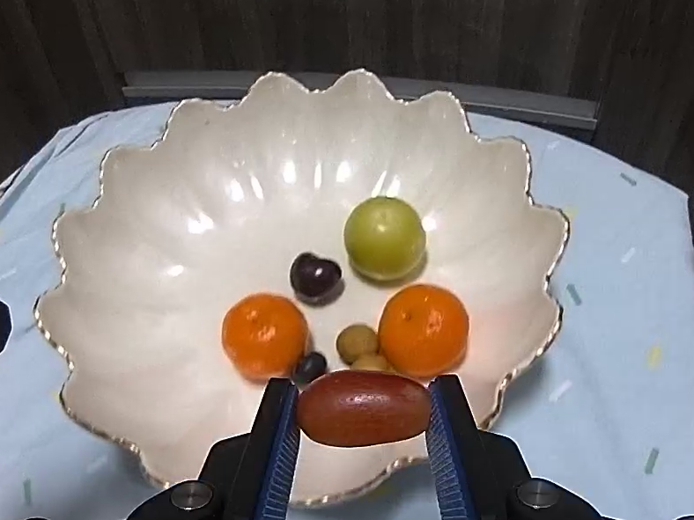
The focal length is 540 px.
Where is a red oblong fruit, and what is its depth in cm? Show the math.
Position in the image: (365, 408)
Edges: (363, 369), (363, 447)
Size in the image = 447 - 369 = 78 px
True size ~ 1.7 cm
Depth = focal length * true size / size in the image = 540 * 1.7 / 78 = 11.8 cm
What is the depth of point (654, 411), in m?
0.256
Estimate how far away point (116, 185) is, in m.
0.324
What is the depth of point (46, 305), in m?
0.251
